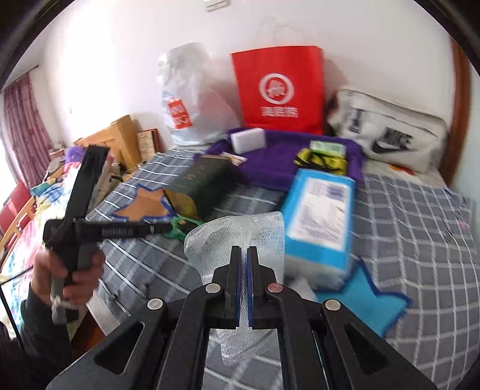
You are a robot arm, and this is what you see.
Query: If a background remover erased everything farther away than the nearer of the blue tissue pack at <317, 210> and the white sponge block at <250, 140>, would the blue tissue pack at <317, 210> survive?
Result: yes
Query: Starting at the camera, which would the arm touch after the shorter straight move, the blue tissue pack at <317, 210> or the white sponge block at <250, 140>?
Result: the blue tissue pack
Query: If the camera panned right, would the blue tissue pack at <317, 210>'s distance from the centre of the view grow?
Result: no
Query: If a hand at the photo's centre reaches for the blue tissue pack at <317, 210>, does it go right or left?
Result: right
